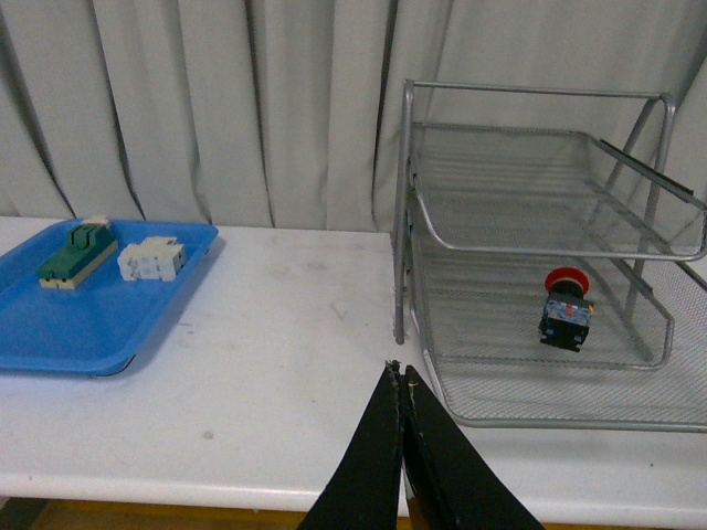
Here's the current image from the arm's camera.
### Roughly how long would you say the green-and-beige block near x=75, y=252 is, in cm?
12.0

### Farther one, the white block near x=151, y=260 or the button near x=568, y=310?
white block

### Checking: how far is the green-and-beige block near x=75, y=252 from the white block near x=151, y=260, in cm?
11.6

